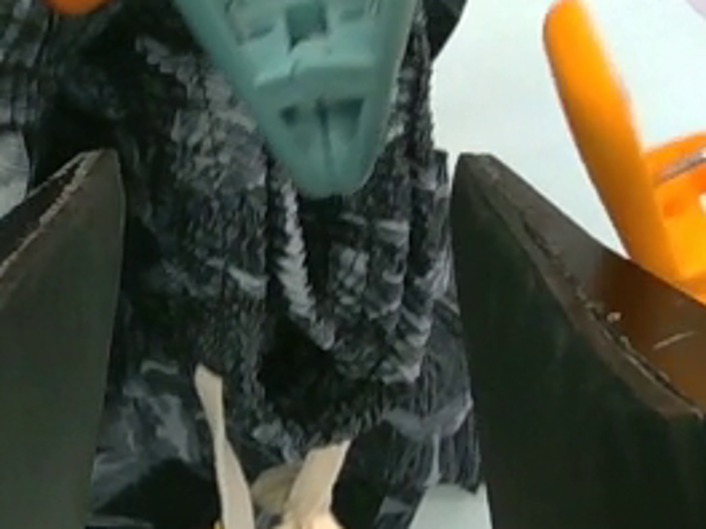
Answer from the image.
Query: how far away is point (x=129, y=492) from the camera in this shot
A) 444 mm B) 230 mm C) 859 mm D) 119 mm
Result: A)
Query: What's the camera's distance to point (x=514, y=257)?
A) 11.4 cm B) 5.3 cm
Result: A)
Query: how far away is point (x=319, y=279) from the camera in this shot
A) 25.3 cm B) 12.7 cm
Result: A)
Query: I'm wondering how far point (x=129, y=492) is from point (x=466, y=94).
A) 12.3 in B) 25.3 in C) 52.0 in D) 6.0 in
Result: A)
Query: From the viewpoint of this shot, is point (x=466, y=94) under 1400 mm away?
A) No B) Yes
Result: B)
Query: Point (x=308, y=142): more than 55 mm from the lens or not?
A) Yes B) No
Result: A)
